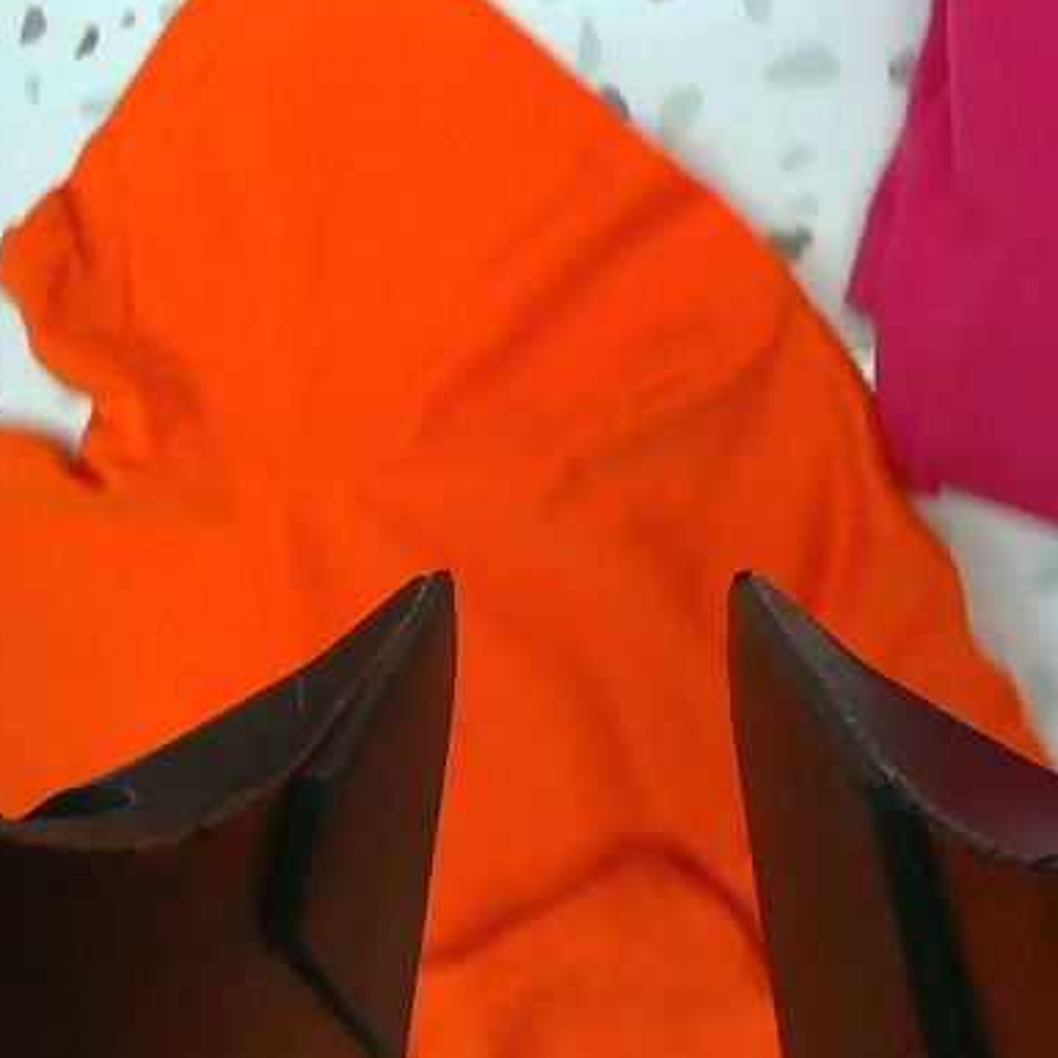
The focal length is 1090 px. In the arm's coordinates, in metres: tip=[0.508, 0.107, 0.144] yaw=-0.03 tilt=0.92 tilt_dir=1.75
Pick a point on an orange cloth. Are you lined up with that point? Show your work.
Orange cloth: pixel (395, 318)
Going straight down, the gripper lands at: (726, 554)
Offset right in the picture ~ -0.088 m
Offset up in the picture ~ 0.061 m
Picture right, in the arm's axes = (cos(yaw), sin(yaw)) = (cos(-0.03), sin(-0.03)) = (1.000, -0.030)
Picture up, in the arm's axes = (-sin(yaw), cos(yaw)) = (0.030, 1.000)
Move = offset right * picture right + offset up * picture up = -0.088 * (1.000, -0.030) + 0.061 * (0.030, 1.000) = (-0.086, 0.064) m
Target = tip + move = (0.508, 0.107) + (-0.086, 0.064) = (0.422, 0.171) m
Distance to move = sqrt((-0.086)**2 + 0.064**2) = 0.107 m
Lined up (within 0.02 m)? 0.107 >= 0.02, so no
